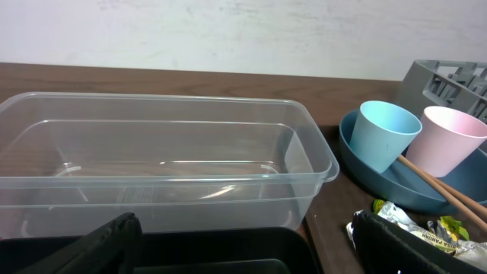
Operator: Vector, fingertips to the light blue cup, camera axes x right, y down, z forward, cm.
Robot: (17.1, -2.5, 21.2)
